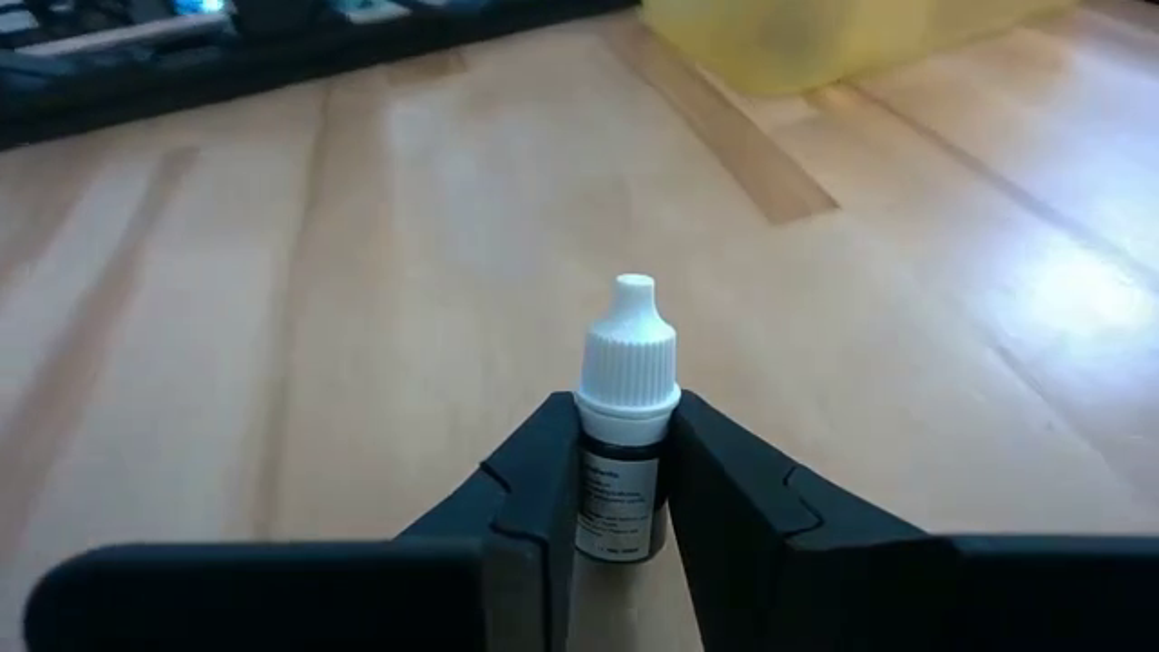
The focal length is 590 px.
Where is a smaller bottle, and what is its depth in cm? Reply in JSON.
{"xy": [629, 390], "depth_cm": 9.1}
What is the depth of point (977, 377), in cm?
12.6
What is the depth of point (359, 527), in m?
0.120
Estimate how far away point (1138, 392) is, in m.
0.119
